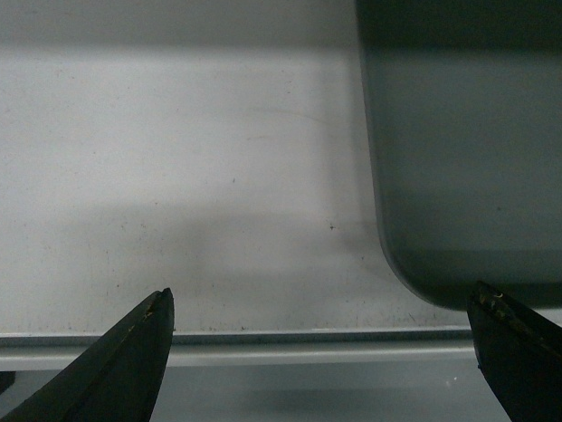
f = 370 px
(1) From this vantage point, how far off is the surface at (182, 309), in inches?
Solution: Roughly 5.3 inches from the viewpoint.
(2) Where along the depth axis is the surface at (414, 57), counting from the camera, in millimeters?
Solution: Roughly 166 millimeters from the viewpoint.
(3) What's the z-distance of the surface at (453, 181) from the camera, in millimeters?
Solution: Looks like 154 millimeters.
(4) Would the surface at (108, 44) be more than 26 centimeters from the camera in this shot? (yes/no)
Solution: No.
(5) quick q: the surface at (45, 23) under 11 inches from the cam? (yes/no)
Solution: Yes.
